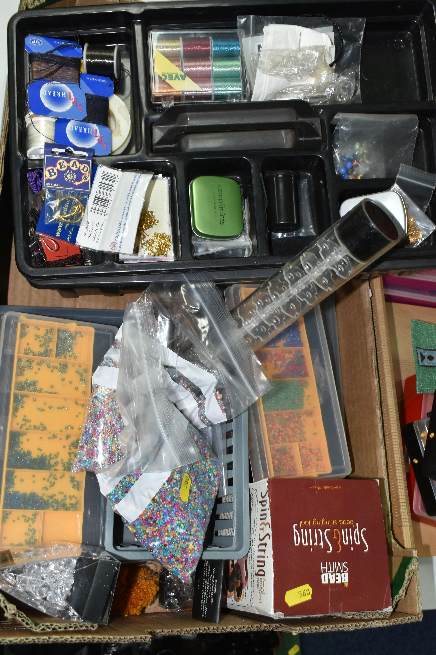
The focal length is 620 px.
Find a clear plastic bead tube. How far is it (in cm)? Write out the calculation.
Position in the image: (316, 272)
Edge pixels: (243, 331), (388, 214)
Size in the image = sqrt((388 - 243)^2 + (331 - 214)^2) = 186 px
Actual size: about 15.7 cm
Distance from the camera = focal length * actual size / size in the image = 620 * 15.7 / 186 = 52.3 cm
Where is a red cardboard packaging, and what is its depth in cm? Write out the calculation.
Position in the image: (314, 551)
Edge pixels: (235, 573), (383, 531)
Size in the image = sqrt((383 - 235)^2 + (573 - 531)^2) = 154 px
Actual size: about 12.5 cm
Distance from the camera = focal length * actual size / size in the image = 620 * 12.5 / 154 = 50.3 cm
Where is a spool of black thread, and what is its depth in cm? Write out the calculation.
Position in the image: (282, 201)
Edge pixels: (280, 170), (284, 231)
Size in the image = sqrt((284 - 280)^2 + (231 - 170)^2) = 61 px
Actual size: about 5.6 cm
Distance from the camera = focal length * actual size / size in the image = 620 * 5.6 / 61 = 56.9 cm
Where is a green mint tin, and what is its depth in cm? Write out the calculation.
Position in the image: (216, 207)
Edge pixels: (207, 175), (224, 238)
Size in the image = sqrt((224 - 207)^2 + (238 - 175)^2) = 65 px
Actual size: about 6.0 cm
Distance from the camera = focal length * actual size / size in the image = 620 * 6.0 / 65 = 57.2 cm
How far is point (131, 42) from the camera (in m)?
0.579
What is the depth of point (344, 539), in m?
0.514
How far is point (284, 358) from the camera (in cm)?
60.3
